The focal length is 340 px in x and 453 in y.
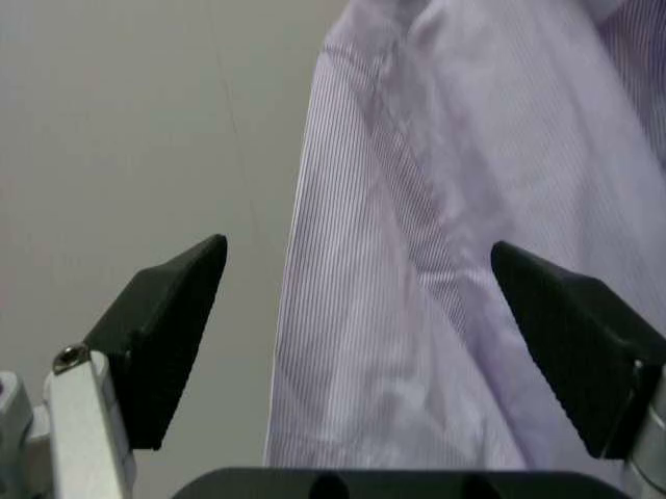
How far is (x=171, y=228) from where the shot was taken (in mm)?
568

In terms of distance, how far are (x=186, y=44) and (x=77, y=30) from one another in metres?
0.166

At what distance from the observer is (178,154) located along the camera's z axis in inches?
23.55

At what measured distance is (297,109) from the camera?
716 mm

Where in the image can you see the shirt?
(438,251)

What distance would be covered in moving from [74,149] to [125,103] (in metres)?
0.098

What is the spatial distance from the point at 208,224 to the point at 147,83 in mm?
214

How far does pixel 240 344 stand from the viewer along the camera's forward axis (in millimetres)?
575

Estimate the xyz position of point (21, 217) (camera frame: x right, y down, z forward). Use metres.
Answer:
(-0.452, -0.037, 0.487)

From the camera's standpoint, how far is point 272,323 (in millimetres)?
606

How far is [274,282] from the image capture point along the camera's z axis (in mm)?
621

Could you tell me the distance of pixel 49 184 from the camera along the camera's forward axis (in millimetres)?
510

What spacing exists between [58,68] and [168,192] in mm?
215

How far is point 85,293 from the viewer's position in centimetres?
50.0

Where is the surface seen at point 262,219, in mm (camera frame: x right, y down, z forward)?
(-128, -45, 638)
